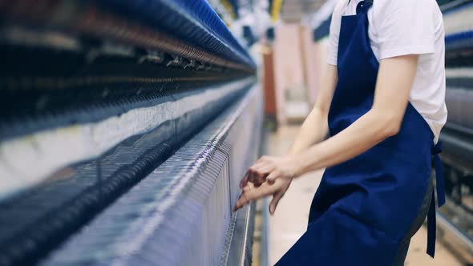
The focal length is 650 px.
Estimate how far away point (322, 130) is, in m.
1.844
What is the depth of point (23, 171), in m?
1.036
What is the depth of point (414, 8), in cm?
148.0
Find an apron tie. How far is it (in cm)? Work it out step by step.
Pixel: (433, 200)
Edge pixels: (430, 255), (440, 141)
Apparent size = √((440 − 430)² + (255 − 141)²) = 114 px
Real size ≈ 33.0 cm
Distance from the camera = focal length × real size ÷ apparent size = 650 × 33.0 ÷ 114 = 188.2 cm
